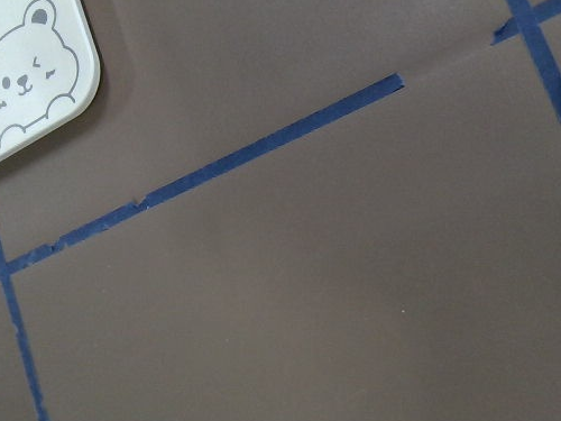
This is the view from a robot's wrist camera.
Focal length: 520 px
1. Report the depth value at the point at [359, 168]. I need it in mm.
~304 millimetres
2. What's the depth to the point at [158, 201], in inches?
~14.0 inches
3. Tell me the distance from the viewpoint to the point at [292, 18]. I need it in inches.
~12.7 inches
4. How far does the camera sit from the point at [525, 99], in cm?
~27.1 centimetres
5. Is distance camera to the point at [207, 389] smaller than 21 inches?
Yes
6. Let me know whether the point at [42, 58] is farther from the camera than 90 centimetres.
No
